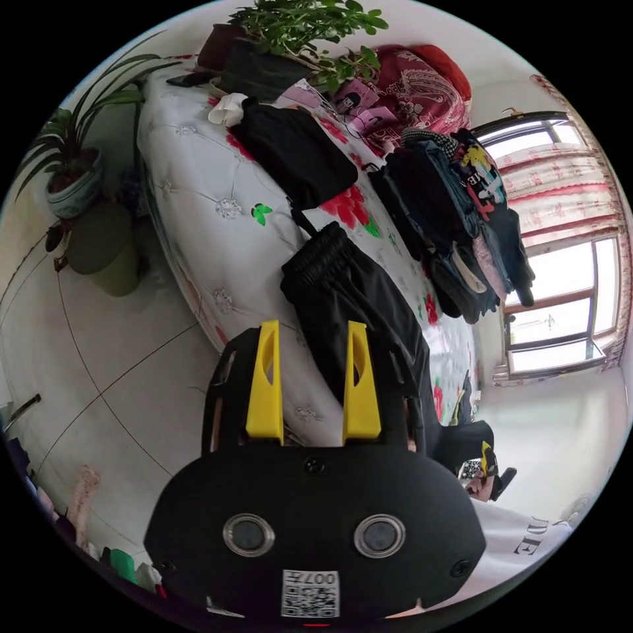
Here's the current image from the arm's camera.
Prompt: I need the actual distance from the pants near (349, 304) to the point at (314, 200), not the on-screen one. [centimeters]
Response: 20.4 cm

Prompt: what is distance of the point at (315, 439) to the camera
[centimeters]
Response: 26.3 cm

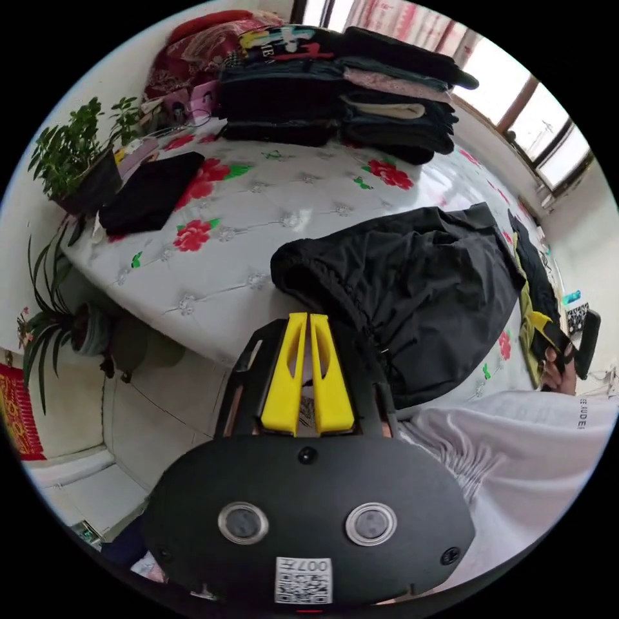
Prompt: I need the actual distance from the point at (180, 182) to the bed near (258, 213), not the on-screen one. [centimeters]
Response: 25.0 cm

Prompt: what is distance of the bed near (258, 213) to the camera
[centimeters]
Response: 29.9 cm

